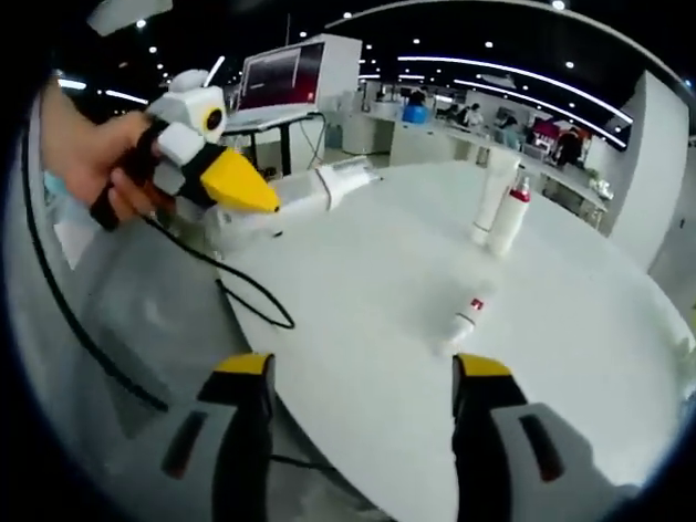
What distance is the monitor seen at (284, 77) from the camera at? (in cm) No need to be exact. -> 54 centimeters
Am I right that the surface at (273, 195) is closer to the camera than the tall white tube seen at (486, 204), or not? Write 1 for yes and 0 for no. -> 1
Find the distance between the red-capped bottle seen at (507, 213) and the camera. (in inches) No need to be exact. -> 12 inches
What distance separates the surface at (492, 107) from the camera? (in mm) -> 3740 millimeters
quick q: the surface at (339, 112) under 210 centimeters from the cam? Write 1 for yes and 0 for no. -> 0
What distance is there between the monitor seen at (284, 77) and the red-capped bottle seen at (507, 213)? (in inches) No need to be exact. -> 28 inches
